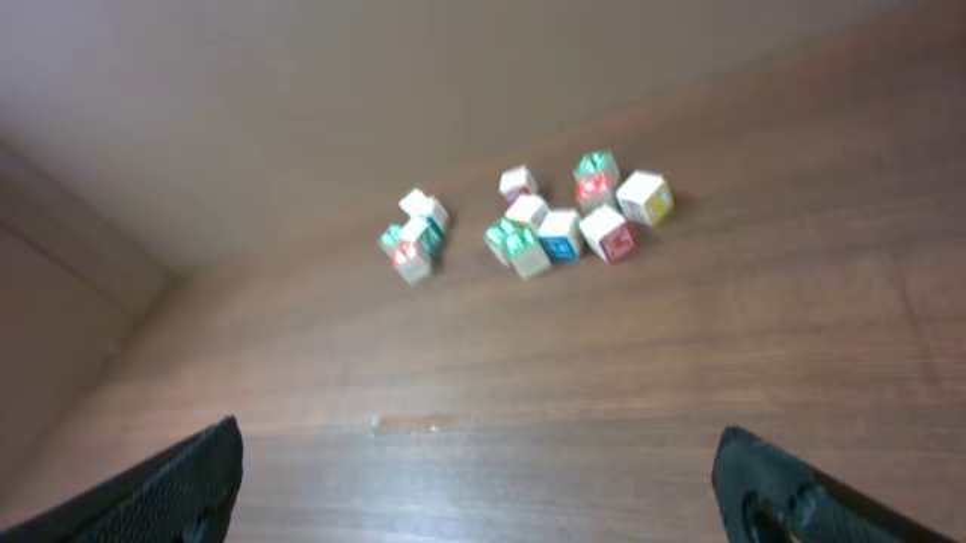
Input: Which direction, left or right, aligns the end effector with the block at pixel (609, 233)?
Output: I'm going with right.
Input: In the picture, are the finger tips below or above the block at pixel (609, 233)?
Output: The finger tips appear below the block at pixel (609, 233) in the picture.
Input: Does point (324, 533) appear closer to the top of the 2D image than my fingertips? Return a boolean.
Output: False.
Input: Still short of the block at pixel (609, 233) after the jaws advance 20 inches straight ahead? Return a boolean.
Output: false
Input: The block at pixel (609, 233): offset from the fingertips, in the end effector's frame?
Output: It's 4.0 inches to the right, 2.5 inches down and 11.8 inches forward in the gripper's frame.
